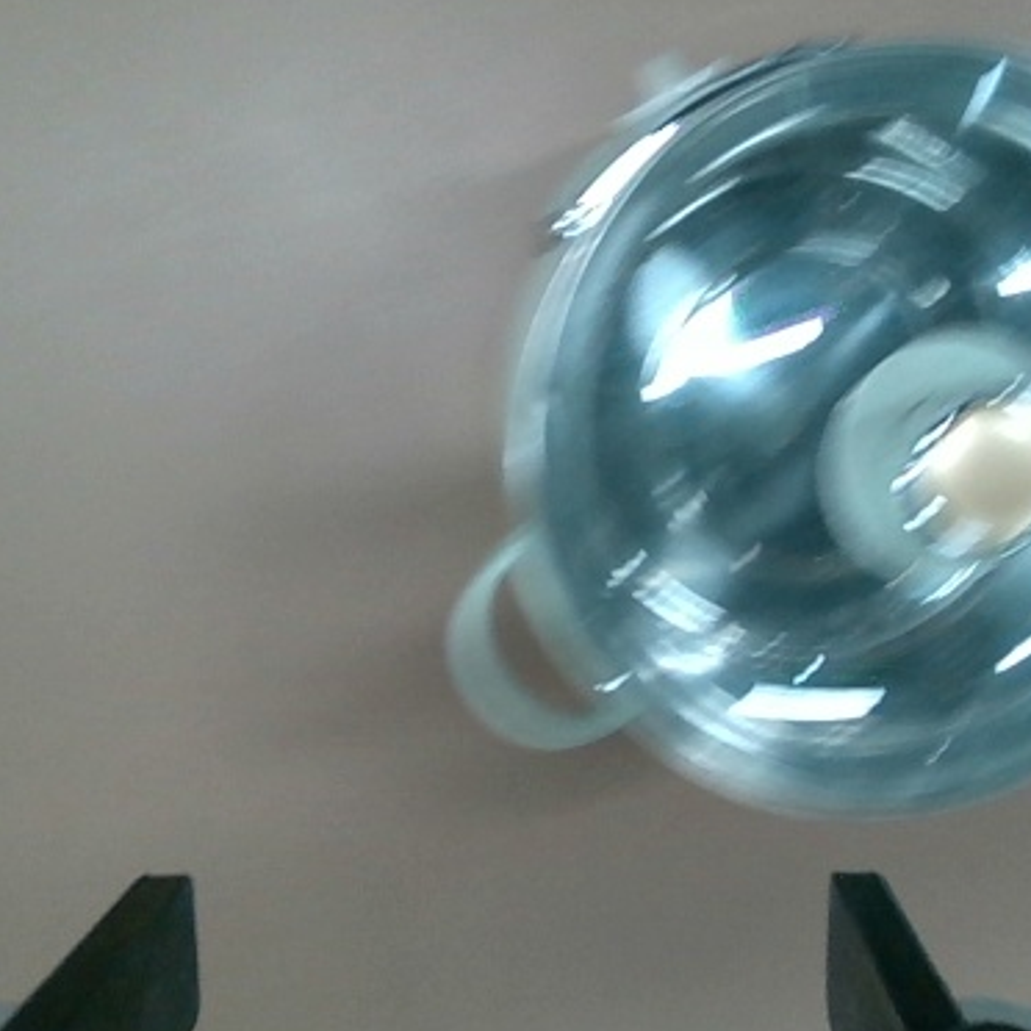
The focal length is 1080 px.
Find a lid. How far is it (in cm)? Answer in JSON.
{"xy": [891, 444], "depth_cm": 33.4}
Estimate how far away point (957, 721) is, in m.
0.36
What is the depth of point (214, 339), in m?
0.44
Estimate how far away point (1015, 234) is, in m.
0.36
